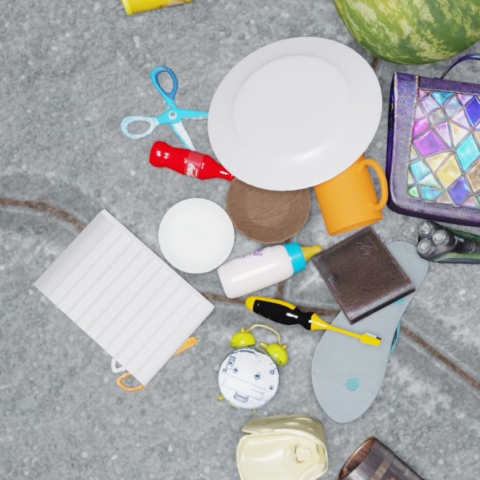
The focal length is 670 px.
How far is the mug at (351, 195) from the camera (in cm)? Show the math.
Edges: (318, 204), (387, 182)
Real span parallel to the image plane ~ 9.7 cm
Apparent span = sqrt((387 - 318)**2 + (204 - 182)**2) = 72 px
Distance = focal length * real span / apparent span = 670 * 9.7 / 72 = 90.3 cm
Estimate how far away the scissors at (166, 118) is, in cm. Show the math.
Edges: (172, 70), (131, 139)
Real span parallel to the image plane ~ 11.4 cm
Apparent span = sqrt((172 - 131)**2 + (139 - 70)**2) = 80 px
Distance = focal length * real span / apparent span = 670 * 11.4 / 80 = 95.5 cm
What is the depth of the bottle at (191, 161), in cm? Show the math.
Edges: (150, 151), (233, 176)
Real span parallel to the image plane ~ 12.1 cm
Apparent span = sqrt((233 - 150)**2 + (176 - 151)**2) = 87 px
Distance = focal length * real span / apparent span = 670 * 12.1 / 87 = 93.2 cm
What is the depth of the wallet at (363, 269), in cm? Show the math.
Edges: (342, 240), (384, 307)
Real span parallel to the image plane ~ 10.7 cm
Apparent span = sqrt((384 - 342)**2 + (307 - 240)**2) = 79 px
Distance = focal length * real span / apparent span = 670 * 10.7 / 79 = 90.7 cm
